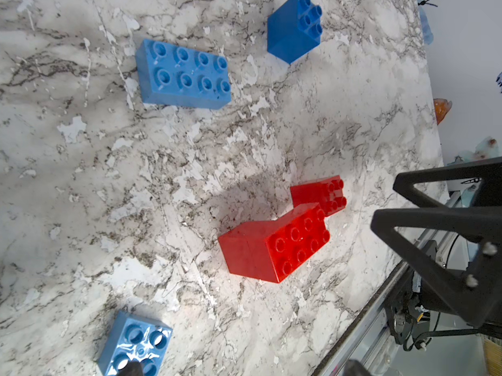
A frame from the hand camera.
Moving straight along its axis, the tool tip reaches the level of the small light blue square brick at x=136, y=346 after 5.4 centimetres.
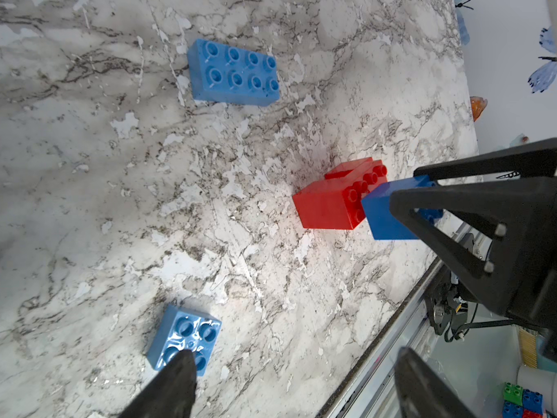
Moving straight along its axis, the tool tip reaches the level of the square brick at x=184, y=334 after 5.4 centimetres.
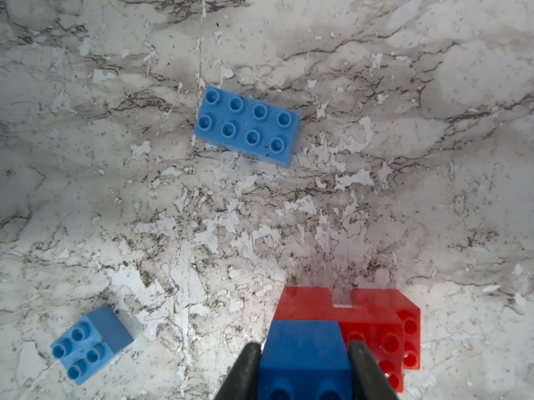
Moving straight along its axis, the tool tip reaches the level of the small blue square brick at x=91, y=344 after 5.0 centimetres.
